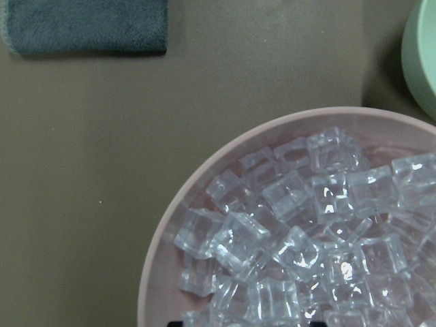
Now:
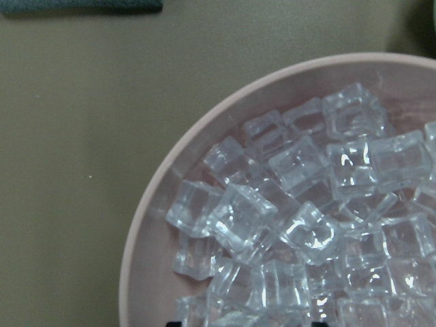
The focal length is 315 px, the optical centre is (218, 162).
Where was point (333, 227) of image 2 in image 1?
[318, 248]
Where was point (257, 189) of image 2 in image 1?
[252, 214]
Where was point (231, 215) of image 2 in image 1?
[230, 239]
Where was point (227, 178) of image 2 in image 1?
[226, 206]
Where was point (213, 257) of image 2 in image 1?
[214, 276]
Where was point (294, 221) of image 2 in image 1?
[285, 243]
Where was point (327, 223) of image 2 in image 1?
[313, 245]
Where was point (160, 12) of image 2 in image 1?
[164, 55]
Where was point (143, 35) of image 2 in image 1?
[149, 75]
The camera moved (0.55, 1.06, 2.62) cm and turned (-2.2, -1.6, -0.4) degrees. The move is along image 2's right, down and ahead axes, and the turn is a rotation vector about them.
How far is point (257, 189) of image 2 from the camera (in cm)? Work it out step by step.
In image 1: (252, 214)
Lens distortion: small
With the camera's turn undone = (252, 214) rotated by (2.2, 1.6, 0.4) degrees = (260, 202)
Parallax in y = 202 − 189 = 13 px
Pixels from centre = 202 − 162 = 40 px
Depth = (focal length × move down − pixels from centre × move ahead) / parallax = (315 × 1.06 − 40 × 2.62) / 13 = (333.9 − 104.8) / 13 = 229.1 / 13 = 17.6 cm
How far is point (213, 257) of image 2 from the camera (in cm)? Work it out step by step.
In image 1: (214, 276)
Lens distortion: small
With the camera's turn undone = (214, 276) rotated by (2.2, 1.6, 0.4) degrees = (222, 263)
Parallax in x = 222 − 213 = 9 px, too small to triangulate
Depth by eye ≈ 17.8 cm
